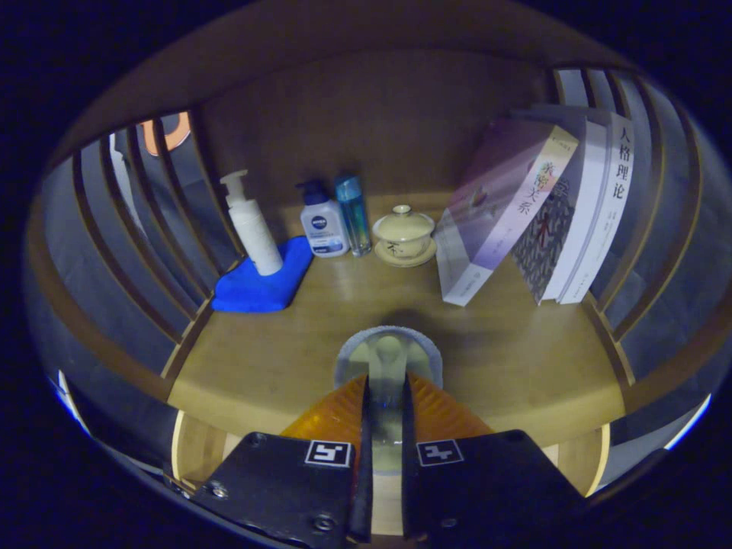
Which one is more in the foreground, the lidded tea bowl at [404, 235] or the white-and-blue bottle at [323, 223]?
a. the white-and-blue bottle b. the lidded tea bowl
b. the lidded tea bowl
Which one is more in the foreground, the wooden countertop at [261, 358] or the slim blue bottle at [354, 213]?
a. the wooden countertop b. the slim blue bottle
a. the wooden countertop
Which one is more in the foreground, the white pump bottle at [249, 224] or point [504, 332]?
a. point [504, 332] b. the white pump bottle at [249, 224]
a. point [504, 332]
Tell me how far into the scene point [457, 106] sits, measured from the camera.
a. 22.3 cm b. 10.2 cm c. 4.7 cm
a. 22.3 cm
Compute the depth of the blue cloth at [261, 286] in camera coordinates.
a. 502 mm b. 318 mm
b. 318 mm
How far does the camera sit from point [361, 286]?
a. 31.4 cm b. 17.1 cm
a. 31.4 cm
